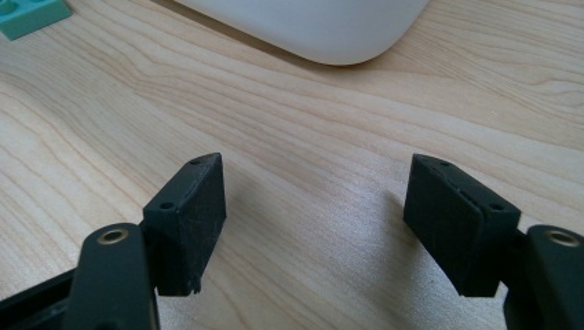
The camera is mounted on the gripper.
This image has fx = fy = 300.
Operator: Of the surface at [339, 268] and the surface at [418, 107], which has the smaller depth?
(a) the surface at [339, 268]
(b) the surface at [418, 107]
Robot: (a)
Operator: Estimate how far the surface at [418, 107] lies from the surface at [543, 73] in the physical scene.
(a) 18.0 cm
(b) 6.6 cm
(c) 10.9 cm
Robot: (b)
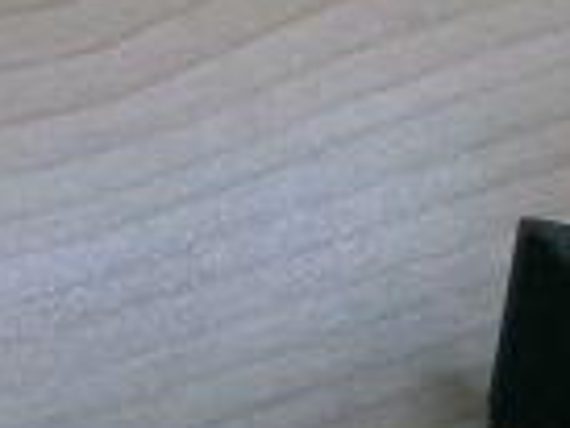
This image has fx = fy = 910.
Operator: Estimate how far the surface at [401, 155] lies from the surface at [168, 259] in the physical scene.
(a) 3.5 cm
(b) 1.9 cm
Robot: (a)
